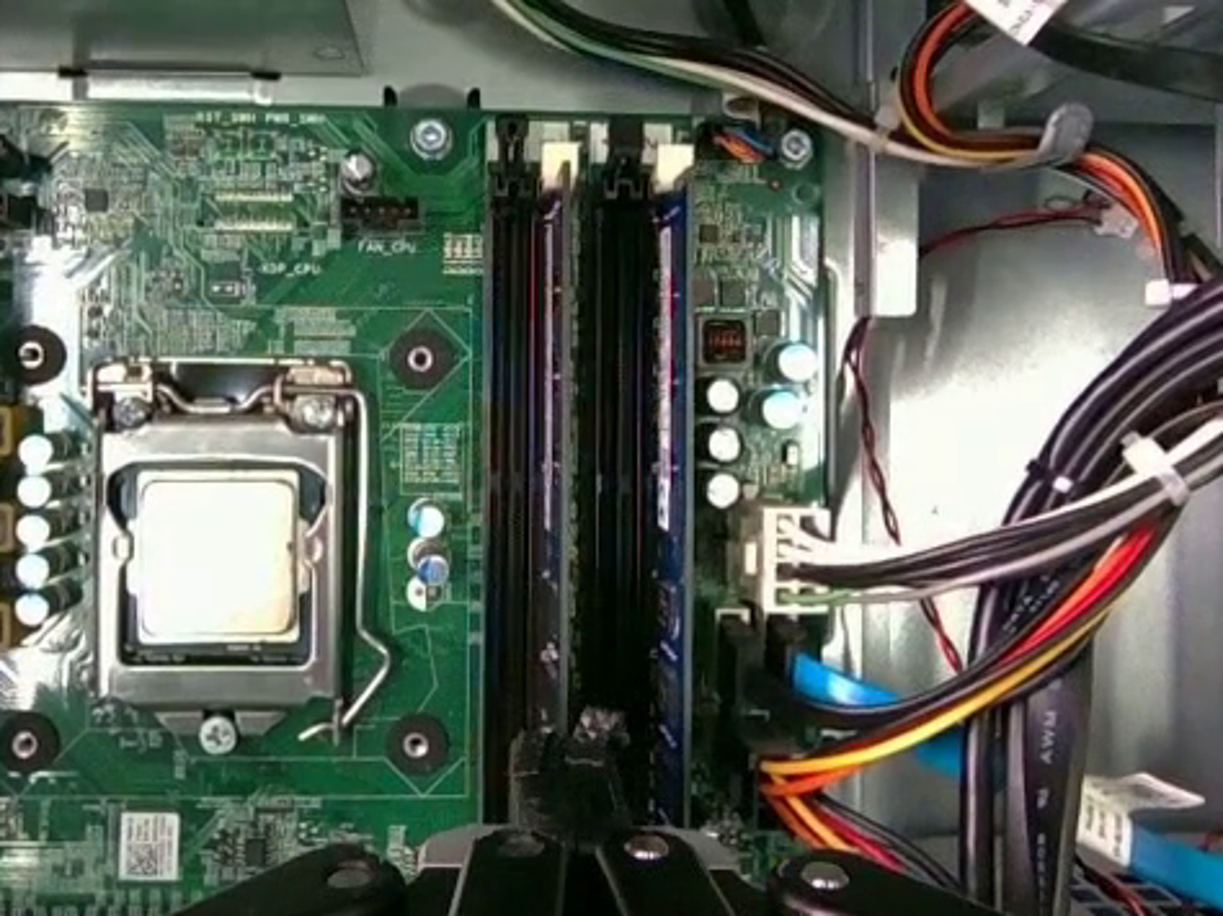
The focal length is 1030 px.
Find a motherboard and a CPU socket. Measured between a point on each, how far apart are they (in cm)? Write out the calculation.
Motherboard: pixel (174, 476), depth ~ 19.3 cm
CPU socket: pixel (230, 491), depth ~ 19.3 cm
Gap in the image plane ~ 1.1 cm
Depth gap = 19.3 - 19.3 = 0.0 cm
Straight-line distance = sqrt(gap in the image plane**2 + depth gap**2) = sqrt(1.1**2 + 0.0**2) = 1.1 cm
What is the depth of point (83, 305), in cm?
19.8
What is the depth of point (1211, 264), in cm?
17.0
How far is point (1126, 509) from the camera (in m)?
0.15
